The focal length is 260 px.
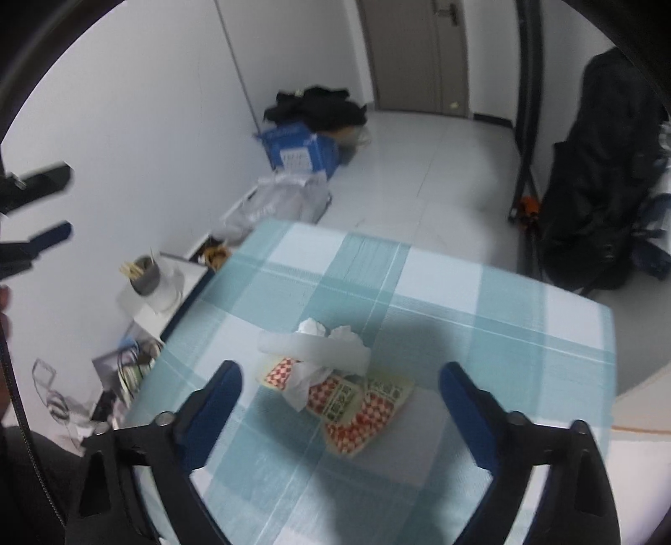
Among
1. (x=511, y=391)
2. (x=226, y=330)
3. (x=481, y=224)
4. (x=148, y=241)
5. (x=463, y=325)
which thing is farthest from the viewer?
(x=481, y=224)

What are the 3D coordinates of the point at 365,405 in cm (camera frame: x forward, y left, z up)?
(16.4, -1.5, -7.8)

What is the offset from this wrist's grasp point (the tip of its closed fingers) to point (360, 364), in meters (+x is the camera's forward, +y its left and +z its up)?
(0.038, -0.011, -0.012)

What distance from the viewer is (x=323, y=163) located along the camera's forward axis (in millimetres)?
1131

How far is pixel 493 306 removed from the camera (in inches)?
7.75

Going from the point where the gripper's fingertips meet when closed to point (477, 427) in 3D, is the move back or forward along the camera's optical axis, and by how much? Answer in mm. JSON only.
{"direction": "back", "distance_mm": 64}

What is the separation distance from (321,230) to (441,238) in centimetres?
67.7

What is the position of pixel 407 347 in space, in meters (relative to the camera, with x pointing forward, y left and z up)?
(0.194, -0.051, -0.045)

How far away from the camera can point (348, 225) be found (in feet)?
3.166

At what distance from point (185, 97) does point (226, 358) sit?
1009 mm

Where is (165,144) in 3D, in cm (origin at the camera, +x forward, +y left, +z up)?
(65.5, 63.4, 52.3)

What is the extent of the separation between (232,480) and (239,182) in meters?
1.163

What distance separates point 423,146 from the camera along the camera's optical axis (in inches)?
52.40

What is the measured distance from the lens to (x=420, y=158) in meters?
1.236

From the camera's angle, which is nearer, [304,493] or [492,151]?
[304,493]

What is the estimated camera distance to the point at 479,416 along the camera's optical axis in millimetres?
66

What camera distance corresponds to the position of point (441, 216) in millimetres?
917

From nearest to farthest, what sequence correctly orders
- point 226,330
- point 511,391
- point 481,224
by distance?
point 511,391 → point 226,330 → point 481,224

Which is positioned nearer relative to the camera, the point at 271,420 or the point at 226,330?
the point at 271,420

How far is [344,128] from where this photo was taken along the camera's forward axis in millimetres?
1077

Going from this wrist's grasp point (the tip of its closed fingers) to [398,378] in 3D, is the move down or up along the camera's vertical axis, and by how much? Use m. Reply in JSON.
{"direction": "down", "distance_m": 0.028}

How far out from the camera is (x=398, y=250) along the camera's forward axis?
0.827ft

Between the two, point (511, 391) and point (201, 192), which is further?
point (201, 192)

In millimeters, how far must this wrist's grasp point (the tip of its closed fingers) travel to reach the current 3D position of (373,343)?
76

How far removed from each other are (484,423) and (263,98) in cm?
140.3

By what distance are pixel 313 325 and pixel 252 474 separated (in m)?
0.129

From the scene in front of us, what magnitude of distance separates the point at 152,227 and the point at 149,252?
0.090 metres
